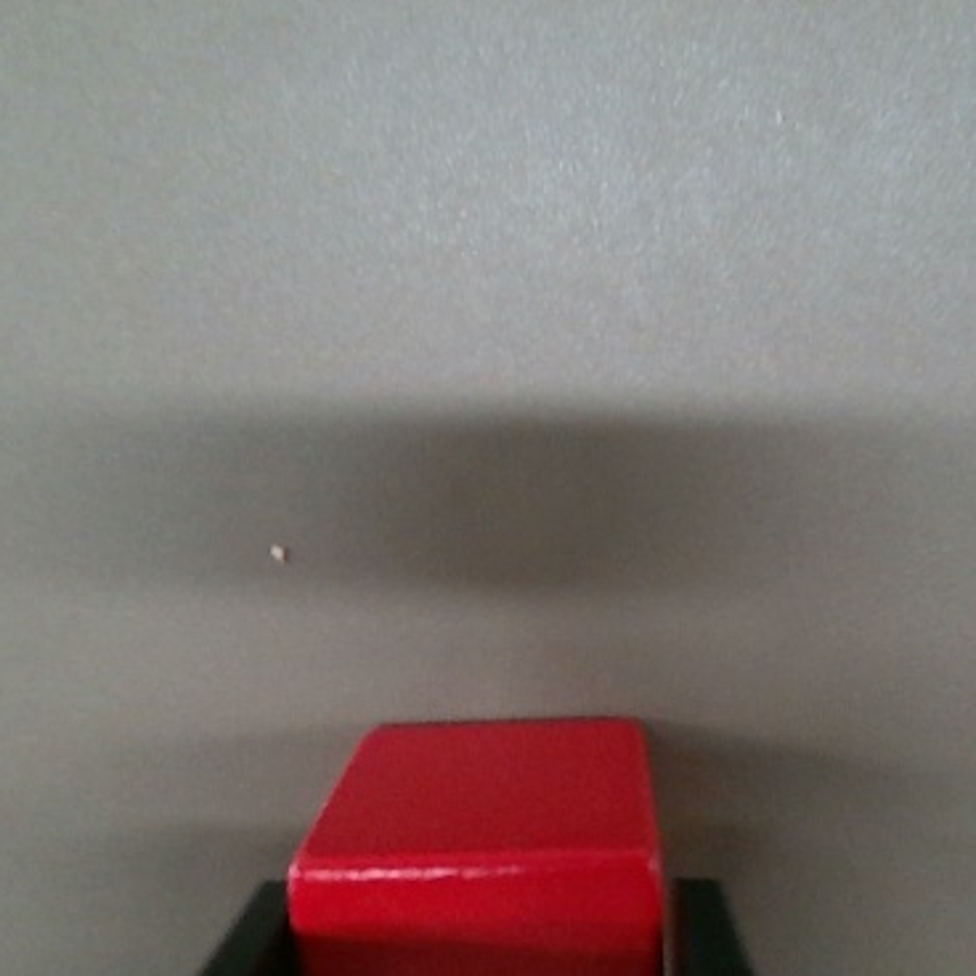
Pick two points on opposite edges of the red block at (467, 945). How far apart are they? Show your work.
Physical size ≈ 4.8 cm
Endpoints: (301, 948), (659, 943)
Size in the image = √((659 − 301)² + (948 − 943)²) = 358 px
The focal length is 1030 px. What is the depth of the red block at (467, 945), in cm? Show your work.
Depth = focal length × physical size / size in the image = 1030 × 4.8 / 358 = 13.8 cm
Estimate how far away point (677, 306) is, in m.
0.163
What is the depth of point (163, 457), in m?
0.171
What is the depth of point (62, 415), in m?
0.170
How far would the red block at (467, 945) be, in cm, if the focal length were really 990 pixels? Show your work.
Depth = focal length × physical size / size in the image = 990 × 4.8 / 358 = 13.3 cm
